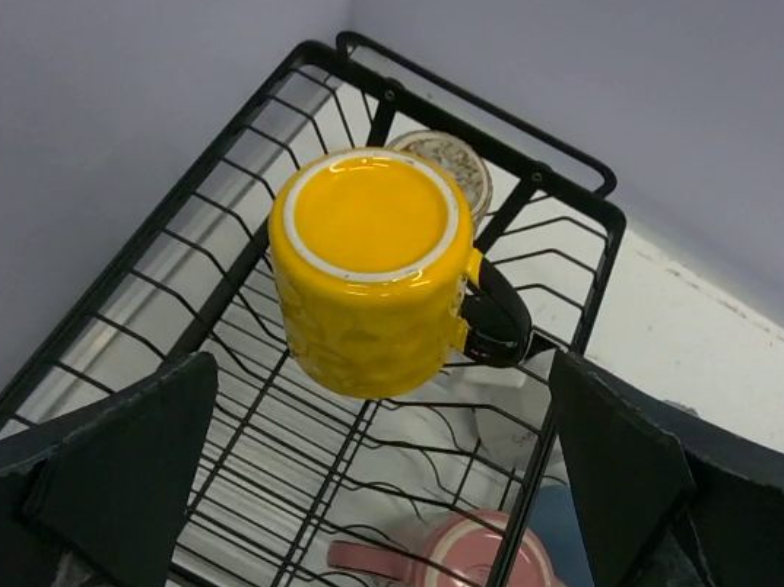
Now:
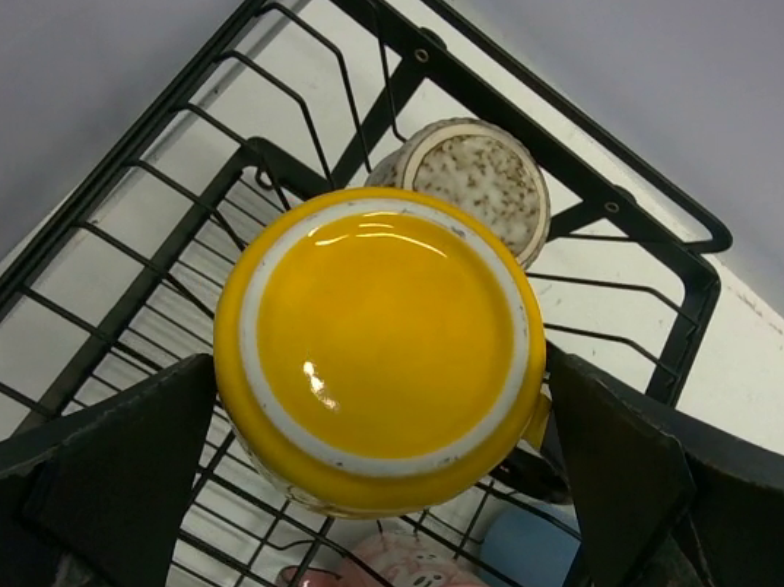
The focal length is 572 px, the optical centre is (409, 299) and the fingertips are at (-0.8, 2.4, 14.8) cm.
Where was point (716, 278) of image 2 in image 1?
[621, 216]
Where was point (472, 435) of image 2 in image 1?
[426, 259]
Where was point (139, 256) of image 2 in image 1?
[190, 307]
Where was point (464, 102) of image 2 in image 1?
[425, 123]
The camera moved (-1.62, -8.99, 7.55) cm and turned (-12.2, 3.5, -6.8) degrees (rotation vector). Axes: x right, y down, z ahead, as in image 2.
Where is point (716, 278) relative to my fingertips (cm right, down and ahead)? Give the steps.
In image 1: (621, 216)
Lens distortion: small
Without the rotation = (621, 216) rotated by (12.2, -3.5, 6.8) degrees = (607, 114)
Shift in y = 114 − 278 = -164 px
Pixels from centre = 114 − 299 = -185 px
Depth = (focal length × move down − pixels from centre × move ahead) / shift = (572 × (-8.99) − (-185) × 7.55) / (-164) = (-5142.28 − (-1396.75)) / (-164) = -3745.53 / (-164) = 22.8 cm
Right of the camera ≈ 12.4 cm
Down from the camera ≈ -0.9 cm
Offset = (right, down, depth) − fingertips = (12.4, -0.9, 22.8) − (-0.8, 2.4, 14.8) = (13.2, -3.3, 8.0) cm
Between the fingers? no
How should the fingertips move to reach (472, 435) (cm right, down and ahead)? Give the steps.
In image 1: (426, 259)
Lens distortion: small
Without the rotation = (426, 259) rotated by (12.2, -3.5, 6.8) degrees = (403, 133)
Shift in y = 133 − 435 = -302 px
Pixels from centre = 133 − 299 = -166 px
Depth = (focal length × move down − pixels from centre × move ahead) / shift = (572 × (-8.99) − (-166) × 7.55) / (-302) = (-5142.28 − (-1253.3)) / (-302) = -3888.98 / (-302) = 12.9 cm
Right of the camera = (x − centre x) × depth / focal length = (472 − 409) × 12.9 / 572 = 1.4 cm
Down from the camera = (y − centre y) × depth / focal length = (435 − 299) × 12.9 / 572 = 3.1 cm
Offset = (right, down, depth) − fingertips = (1.4, 3.1, 12.9) − (-0.8, 2.4, 14.8) = (2.2, 0.7, -1.9) cm
Between the fingers? maybe
